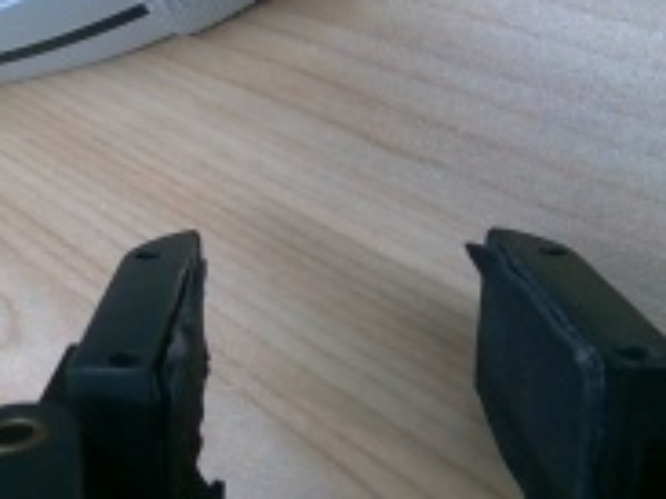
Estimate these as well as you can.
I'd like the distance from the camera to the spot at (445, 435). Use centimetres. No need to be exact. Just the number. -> 12
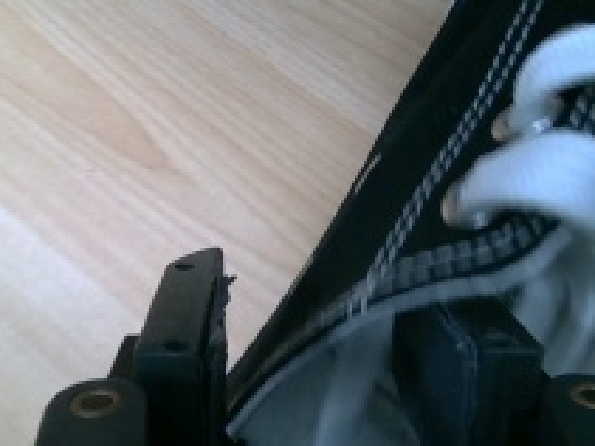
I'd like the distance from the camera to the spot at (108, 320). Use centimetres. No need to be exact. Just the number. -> 17
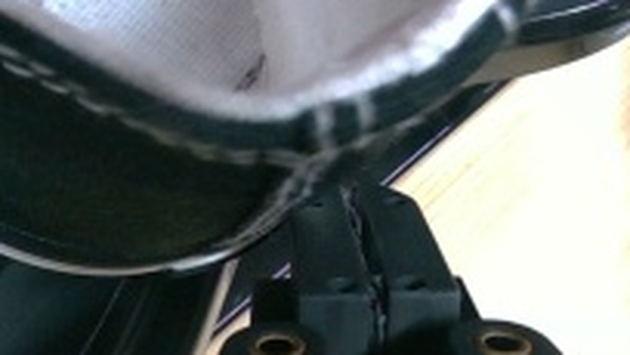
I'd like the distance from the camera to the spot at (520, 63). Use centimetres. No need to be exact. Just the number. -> 16
